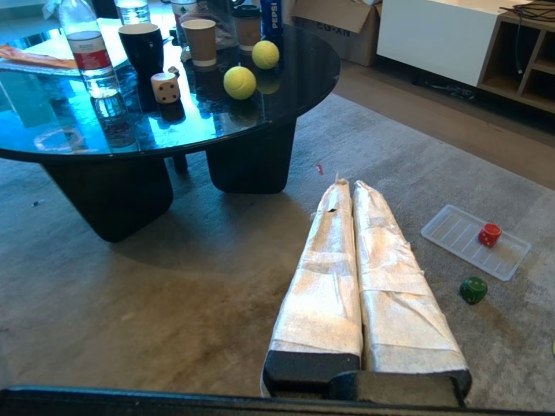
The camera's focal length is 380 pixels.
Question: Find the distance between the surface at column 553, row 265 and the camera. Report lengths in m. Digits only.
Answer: 0.955

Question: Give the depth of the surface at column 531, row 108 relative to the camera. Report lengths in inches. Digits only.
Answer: 66.4

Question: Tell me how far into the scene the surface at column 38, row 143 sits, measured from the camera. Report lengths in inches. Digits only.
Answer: 27.0

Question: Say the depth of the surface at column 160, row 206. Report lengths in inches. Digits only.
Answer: 46.0

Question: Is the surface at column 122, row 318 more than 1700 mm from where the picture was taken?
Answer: No.

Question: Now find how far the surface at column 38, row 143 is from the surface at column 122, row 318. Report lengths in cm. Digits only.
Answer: 44.2

